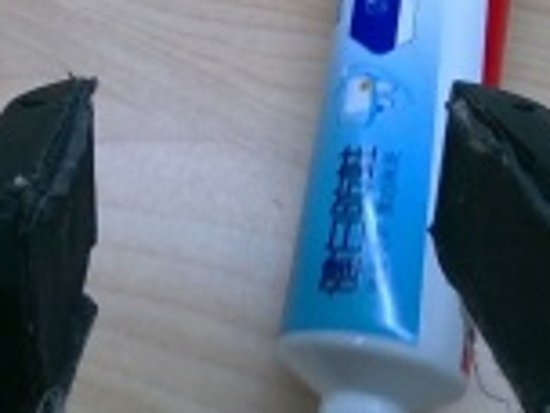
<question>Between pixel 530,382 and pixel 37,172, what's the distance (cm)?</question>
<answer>5.5</answer>
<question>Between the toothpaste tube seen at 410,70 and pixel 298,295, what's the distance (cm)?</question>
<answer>5.5</answer>
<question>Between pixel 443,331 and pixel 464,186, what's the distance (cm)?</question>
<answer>5.9</answer>
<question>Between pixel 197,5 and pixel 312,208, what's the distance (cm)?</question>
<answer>8.7</answer>
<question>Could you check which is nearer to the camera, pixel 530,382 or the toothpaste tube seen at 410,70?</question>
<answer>pixel 530,382</answer>
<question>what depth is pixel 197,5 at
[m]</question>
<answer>0.221</answer>
